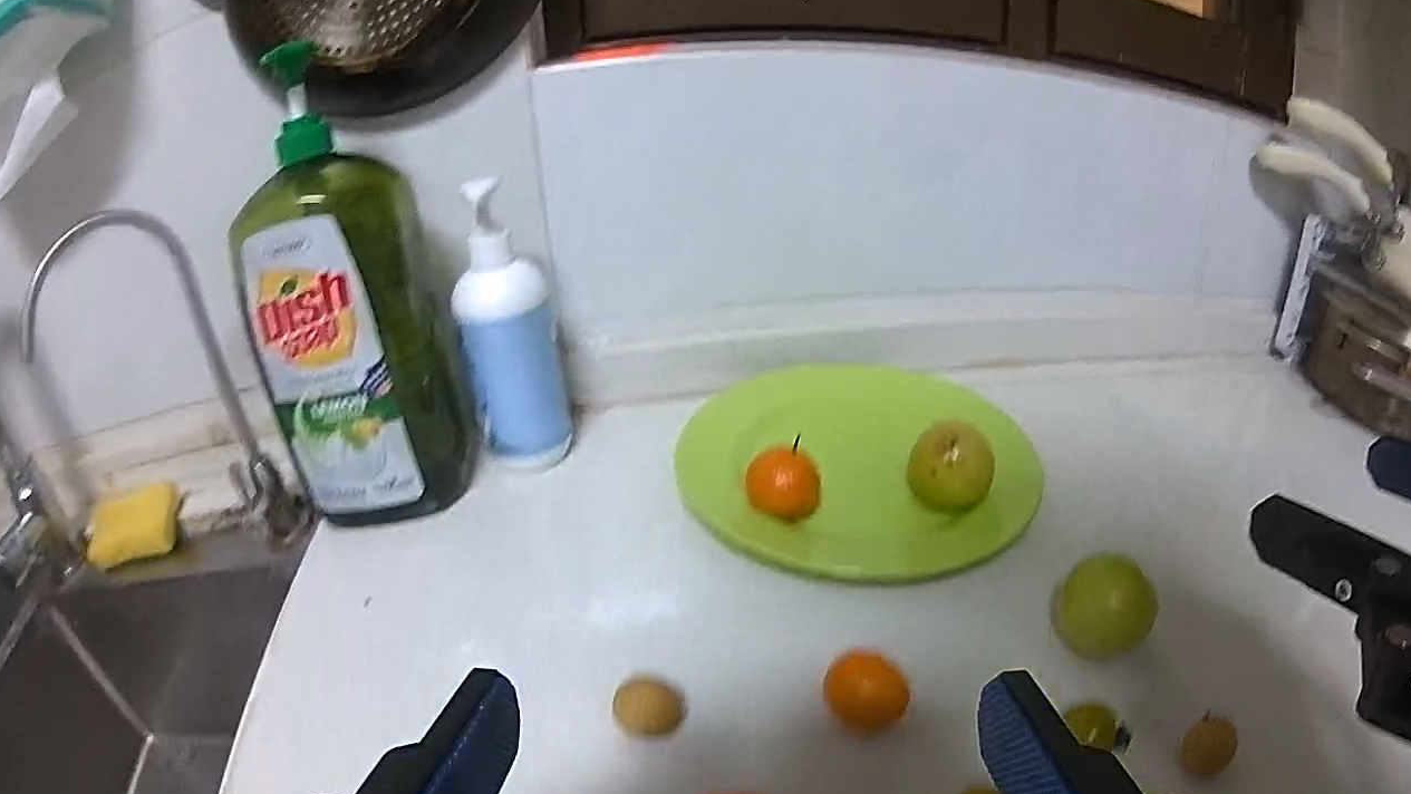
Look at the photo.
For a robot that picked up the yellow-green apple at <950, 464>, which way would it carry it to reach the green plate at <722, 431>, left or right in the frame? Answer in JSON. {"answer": "left"}
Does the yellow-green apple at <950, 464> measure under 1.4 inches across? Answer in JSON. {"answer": false}
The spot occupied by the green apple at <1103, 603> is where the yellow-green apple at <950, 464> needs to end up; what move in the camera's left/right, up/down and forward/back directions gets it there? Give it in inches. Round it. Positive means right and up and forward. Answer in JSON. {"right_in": 2, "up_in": -3, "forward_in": -3}
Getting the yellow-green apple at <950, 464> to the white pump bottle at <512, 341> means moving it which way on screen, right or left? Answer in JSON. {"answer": "left"}
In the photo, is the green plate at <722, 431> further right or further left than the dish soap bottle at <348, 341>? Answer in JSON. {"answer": "right"}
